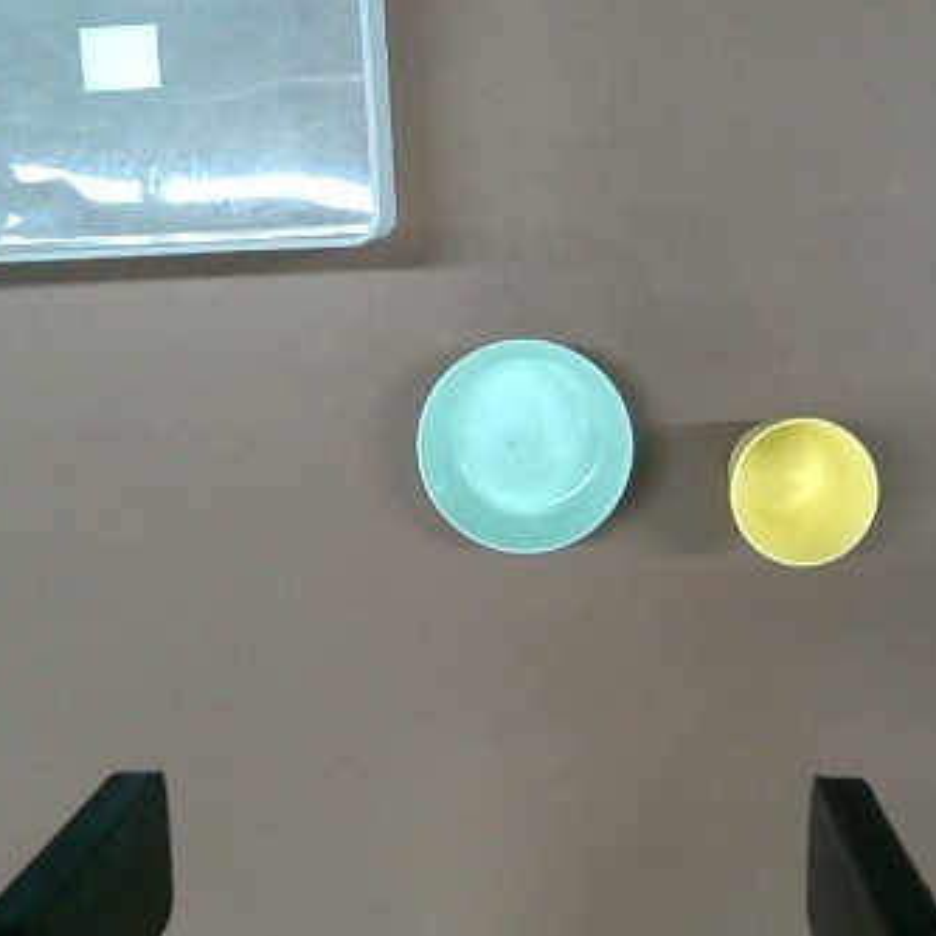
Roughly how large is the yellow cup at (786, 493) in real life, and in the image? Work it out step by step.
Real size ≈ 7.9 cm
Endpoints: (729, 493), (878, 493)
Apparent size = 878 - 729 = 149 px
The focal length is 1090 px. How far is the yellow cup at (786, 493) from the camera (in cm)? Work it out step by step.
Distance from the camera = focal length · real size / apparent size = 1090 · 7.9 / 149 = 57.8 cm
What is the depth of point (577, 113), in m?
0.620
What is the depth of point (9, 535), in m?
0.659
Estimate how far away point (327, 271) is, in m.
0.635
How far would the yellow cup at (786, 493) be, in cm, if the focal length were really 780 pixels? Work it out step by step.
Distance from the camera = focal length · real size / apparent size = 780 · 7.9 / 149 = 41.4 cm
